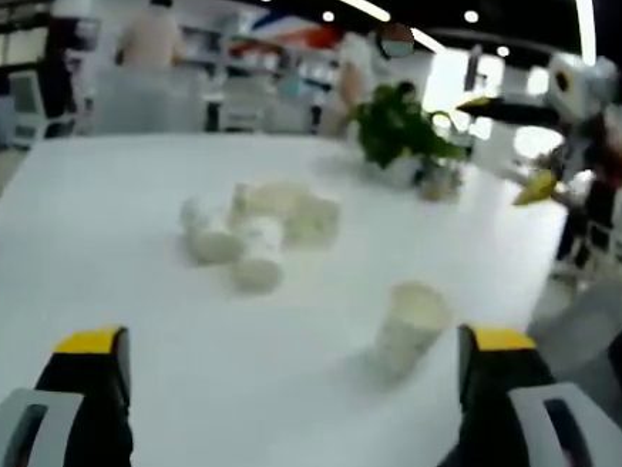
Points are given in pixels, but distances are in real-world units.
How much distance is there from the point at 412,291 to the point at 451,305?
0.589 feet

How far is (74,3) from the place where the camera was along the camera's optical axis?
8.075 ft

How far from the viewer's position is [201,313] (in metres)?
0.317

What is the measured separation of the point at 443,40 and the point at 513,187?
463.8 cm

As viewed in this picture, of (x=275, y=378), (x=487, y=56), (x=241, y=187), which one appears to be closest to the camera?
(x=275, y=378)

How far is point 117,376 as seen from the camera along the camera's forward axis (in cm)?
7.5

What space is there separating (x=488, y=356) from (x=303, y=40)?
6219 mm

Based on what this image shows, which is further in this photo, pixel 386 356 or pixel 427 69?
pixel 427 69

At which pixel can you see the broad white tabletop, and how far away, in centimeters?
(157, 322), 28.5 centimeters

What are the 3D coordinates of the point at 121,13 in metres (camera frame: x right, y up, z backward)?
(-2.889, 3.336, -3.052)

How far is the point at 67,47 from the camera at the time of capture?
163.9 cm

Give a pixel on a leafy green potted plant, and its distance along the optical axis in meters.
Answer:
(400, 126), 0.794 meters

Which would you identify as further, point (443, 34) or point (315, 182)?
point (443, 34)

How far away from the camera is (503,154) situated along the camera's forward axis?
4.301 meters

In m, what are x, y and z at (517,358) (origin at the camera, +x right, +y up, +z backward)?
(0.063, -0.039, -0.071)

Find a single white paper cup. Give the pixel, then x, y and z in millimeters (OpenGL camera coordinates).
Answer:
(410, 323), at (95, -87, -268)

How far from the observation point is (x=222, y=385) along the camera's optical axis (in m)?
0.244

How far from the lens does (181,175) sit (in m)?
0.672

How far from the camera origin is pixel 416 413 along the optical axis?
24.9cm

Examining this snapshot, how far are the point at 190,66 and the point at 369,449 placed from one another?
17.421ft
